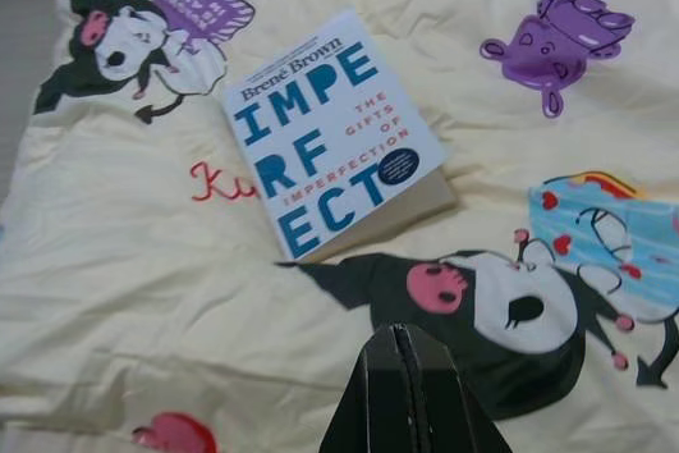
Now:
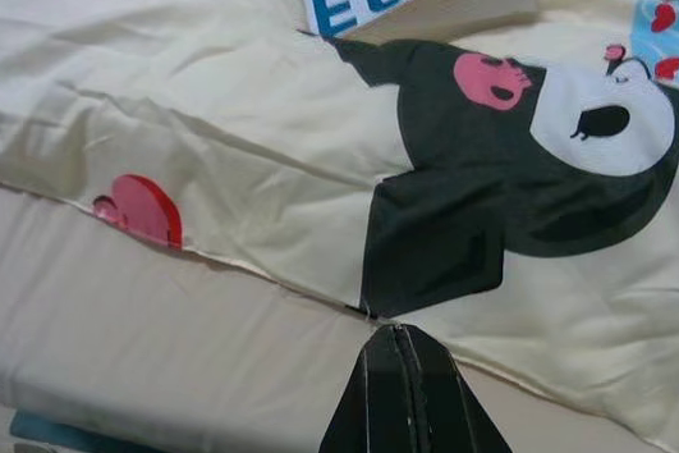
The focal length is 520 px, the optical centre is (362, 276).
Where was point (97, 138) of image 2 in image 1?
[135, 390]
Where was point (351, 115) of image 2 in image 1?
[338, 340]
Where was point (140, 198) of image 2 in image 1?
[178, 429]
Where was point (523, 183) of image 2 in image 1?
[479, 367]
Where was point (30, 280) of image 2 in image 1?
out of view
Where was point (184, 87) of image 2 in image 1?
[202, 340]
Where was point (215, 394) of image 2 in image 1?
out of view
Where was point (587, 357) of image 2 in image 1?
out of view
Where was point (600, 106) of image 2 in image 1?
[520, 297]
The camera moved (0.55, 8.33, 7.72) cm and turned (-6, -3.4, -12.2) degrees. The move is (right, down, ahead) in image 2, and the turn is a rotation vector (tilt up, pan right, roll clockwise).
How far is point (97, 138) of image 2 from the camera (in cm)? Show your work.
Match in image 1: (135, 390)
Lens distortion: small
Corrected for the turn = (135, 390) rotated by (6, 3.4, 12.2) degrees = (161, 287)
Shift in y = 287 − 138 = 149 px
Pixels from centre = 287 − 276 = 11 px
Depth = (focal length × move down − pixels from centre × move ahead) / shift = (520 × 8.33 − 11 × 7.72) / 149 = (4331.6 − 84.92) / 149 = 4246.68 / 149 = 28.5 cm
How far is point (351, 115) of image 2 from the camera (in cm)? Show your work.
Match in image 1: (338, 340)
Lens distortion: small
Corrected for the turn = (338, 340) rotated by (6, 3.4, 12.2) degrees = (362, 282)
Shift in y = 282 − 115 = 167 px
Pixels from centre = 282 − 276 = 6 px
Depth = (focal length × move down − pixels from centre × move ahead) / shift = (520 × 8.33 − 6 × 7.72) / 167 = (4331.6 − 46.32) / 167 = 4285.28 / 167 = 25.7 cm
